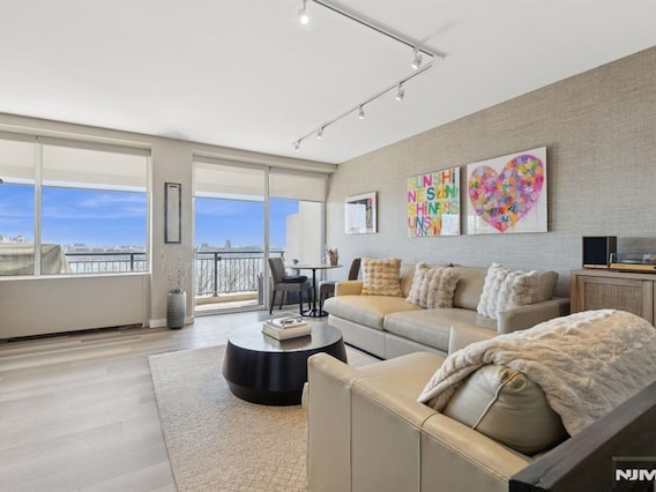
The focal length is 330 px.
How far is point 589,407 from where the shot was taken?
81cm

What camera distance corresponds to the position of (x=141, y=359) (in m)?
3.18

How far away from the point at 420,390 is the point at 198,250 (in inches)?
182

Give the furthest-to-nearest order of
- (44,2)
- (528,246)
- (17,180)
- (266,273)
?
(266,273) → (17,180) → (528,246) → (44,2)

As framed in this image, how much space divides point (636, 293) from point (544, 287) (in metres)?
0.59

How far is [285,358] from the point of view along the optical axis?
2.27 m

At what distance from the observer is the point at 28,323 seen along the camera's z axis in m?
3.77

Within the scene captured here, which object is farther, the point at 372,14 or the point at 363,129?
the point at 363,129

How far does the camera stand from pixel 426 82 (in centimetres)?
302

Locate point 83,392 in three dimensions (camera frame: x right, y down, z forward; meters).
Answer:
(-1.88, 1.13, 2.48)

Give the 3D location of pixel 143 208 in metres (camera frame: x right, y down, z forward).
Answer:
(-2.64, -0.54, 4.63)

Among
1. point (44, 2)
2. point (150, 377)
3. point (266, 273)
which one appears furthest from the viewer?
point (266, 273)

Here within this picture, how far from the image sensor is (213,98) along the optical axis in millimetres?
3287

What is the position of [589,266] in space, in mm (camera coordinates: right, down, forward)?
(1984, 154, 2588)

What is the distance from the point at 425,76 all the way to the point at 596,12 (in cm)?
114

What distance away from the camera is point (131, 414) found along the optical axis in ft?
7.19

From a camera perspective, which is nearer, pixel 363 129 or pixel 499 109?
pixel 499 109

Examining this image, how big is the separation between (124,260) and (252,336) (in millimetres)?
3493

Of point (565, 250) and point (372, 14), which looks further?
point (565, 250)

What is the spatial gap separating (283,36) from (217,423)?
2.65m

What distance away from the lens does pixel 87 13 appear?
2.06 m

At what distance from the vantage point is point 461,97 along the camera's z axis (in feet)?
11.0

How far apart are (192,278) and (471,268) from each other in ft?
12.1
